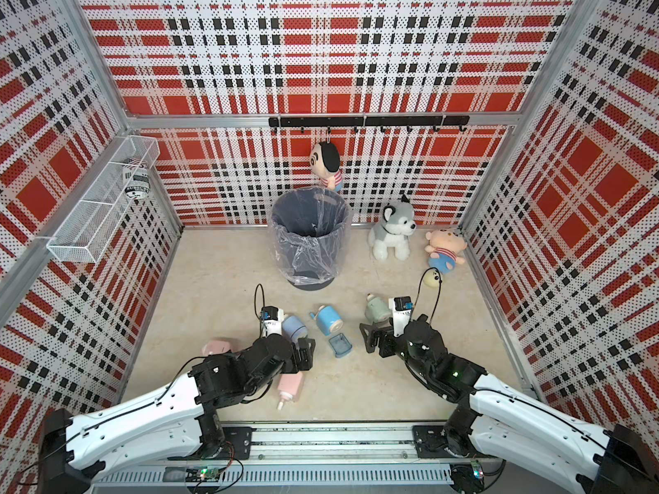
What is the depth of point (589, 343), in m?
0.728
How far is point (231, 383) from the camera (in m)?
0.514
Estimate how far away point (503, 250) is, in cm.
104.7
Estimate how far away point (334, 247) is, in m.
0.853
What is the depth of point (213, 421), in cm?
67.1
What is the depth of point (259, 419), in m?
0.790
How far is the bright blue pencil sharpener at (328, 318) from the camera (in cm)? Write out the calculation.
Edge pixels: (319, 306), (337, 331)
Real size ≈ 8.9 cm
Apparent size = √((337 - 319)² + (331 - 306)²) = 31 px
Focal length ≈ 300 px
Distance = focal length · real size / apparent size = 300 · 8.9 / 31 = 86.1 cm
